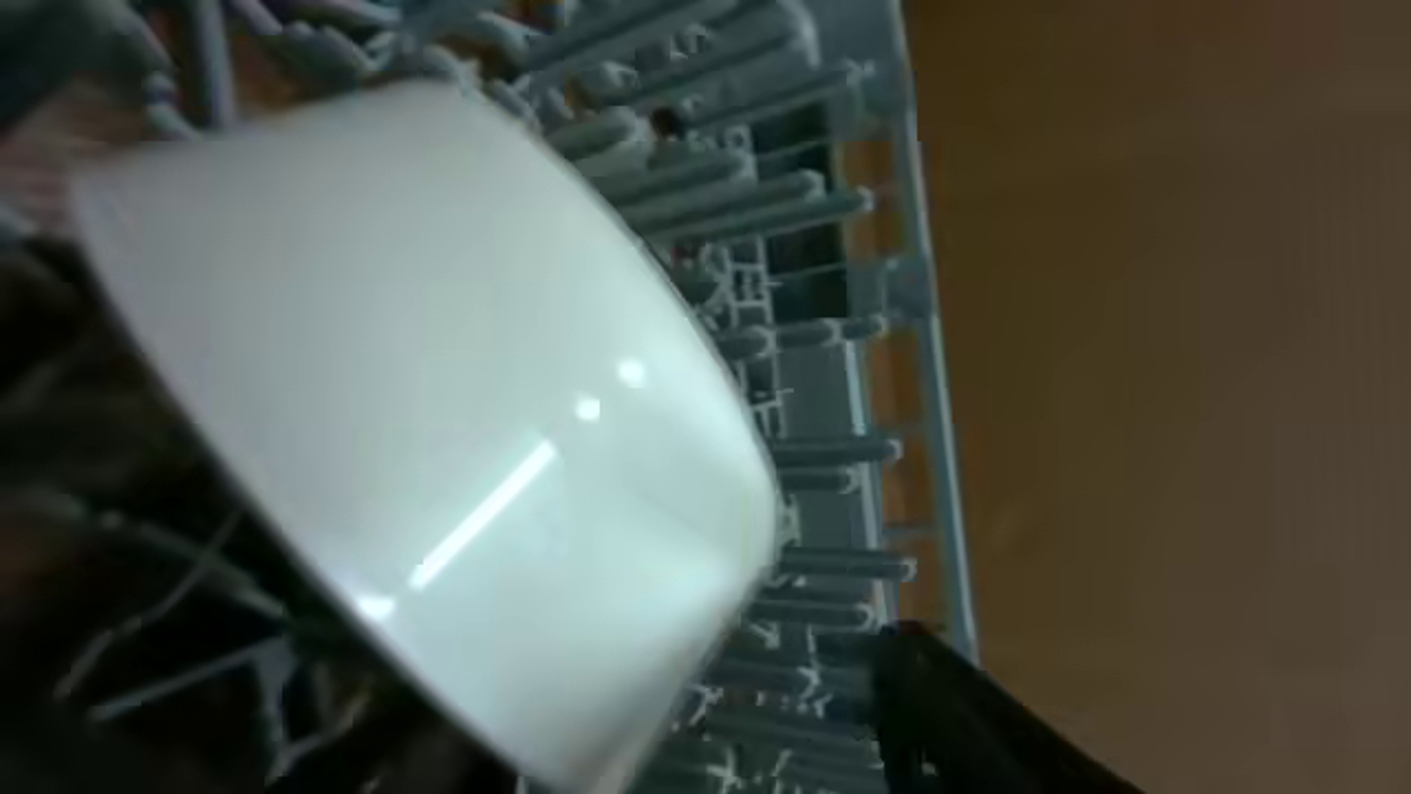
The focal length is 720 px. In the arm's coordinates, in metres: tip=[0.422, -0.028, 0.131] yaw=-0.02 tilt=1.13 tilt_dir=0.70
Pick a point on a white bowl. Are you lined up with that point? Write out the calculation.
White bowl: pixel (444, 376)
Going straight down, the gripper lands at: (255, 609)
Gap right in the image ≈ -0.038 m, ignoring height (the point only appears right of the landing spot because of the viewpoint)
Gap up in the image ≈ 0.031 m
Image right, in the arm's axes = (cos(yaw), sin(yaw)) = (cos(-0.02), sin(-0.02)) = (1.000, -0.020)
Image up, in the arm's axes = (-sin(yaw), cos(yaw)) = (0.020, 1.000)
Move = gap right × image right + gap up × image up = -0.038 × (1.000, -0.020) + 0.031 × (0.020, 1.000) = (-0.037, 0.032) m
Goal = tip + move = (0.422, -0.028) + (-0.037, 0.032) = (0.385, 0.004) m
Distance to move = √((-0.037)² + 0.032²) = 0.049 m
Lined up (within 0.02 m)? 0.049 ≥ 0.02, so no
